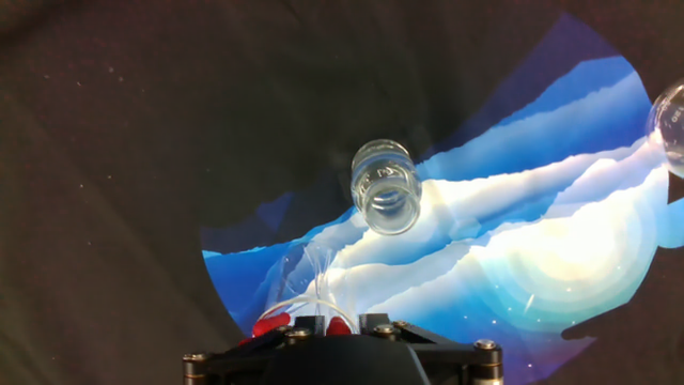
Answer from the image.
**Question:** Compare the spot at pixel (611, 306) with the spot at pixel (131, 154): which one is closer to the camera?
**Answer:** spot at pixel (131, 154)

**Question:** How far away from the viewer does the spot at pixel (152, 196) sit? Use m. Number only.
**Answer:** 0.372

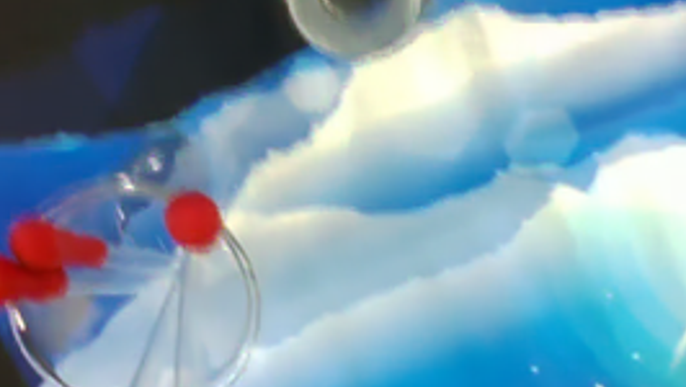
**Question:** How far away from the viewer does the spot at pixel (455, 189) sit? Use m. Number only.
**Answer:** 0.409

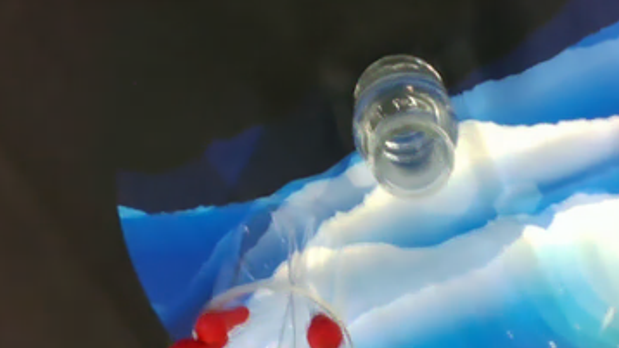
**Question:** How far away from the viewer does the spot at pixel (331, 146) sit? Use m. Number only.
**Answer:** 0.398

